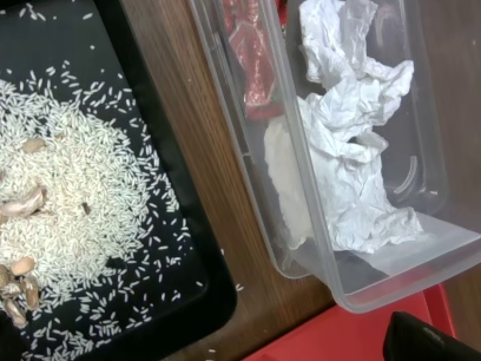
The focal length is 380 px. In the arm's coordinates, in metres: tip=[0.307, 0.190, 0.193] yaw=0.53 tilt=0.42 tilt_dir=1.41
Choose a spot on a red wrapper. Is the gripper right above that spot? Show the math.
Red wrapper: at (249, 41)
Where the gripper would land: (127, 203)
Gap right in the picture ≈ 0.090 m
Gap up in the picture ≈ 0.121 m
Picture right, in the arm's axes = (cos(yaw), sin(yaw)) = (cos(0.53), sin(0.53)) = (0.863, 0.506)
Picture up, in the arm's axes = (-sin(yaw), cos(yaw)) = (-0.506, 0.863)
Move = gap right × picture right + gap up × picture up = 0.090 × (0.863, 0.506) + 0.121 × (-0.506, 0.863) = (0.016, 0.150) m
Target = tip + move = (0.307, 0.190) + (0.016, 0.150) = (0.323, 0.340) m
Distance to move = √(0.016² + 0.150²) = 0.151 m
Lined up (within 0.02 m)? 0.151 ≥ 0.02, so no
